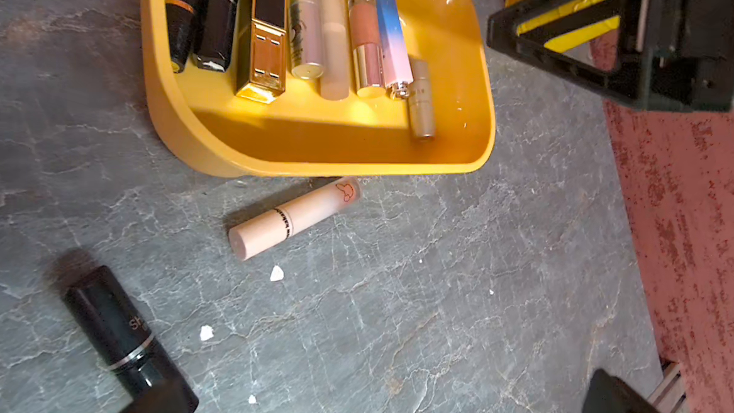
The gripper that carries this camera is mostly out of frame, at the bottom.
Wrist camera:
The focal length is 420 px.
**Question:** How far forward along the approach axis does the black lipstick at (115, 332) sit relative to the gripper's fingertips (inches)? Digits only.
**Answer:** 2.7

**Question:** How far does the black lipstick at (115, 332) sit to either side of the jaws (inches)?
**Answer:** 4.5 to the left

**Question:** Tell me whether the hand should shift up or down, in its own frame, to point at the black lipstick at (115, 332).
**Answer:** down

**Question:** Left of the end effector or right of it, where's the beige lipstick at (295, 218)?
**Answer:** left

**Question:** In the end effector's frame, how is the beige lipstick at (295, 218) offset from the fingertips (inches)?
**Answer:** 2.1 to the left, 2.1 down, 5.9 forward

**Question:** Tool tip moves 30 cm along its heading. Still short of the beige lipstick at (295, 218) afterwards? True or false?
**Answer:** False

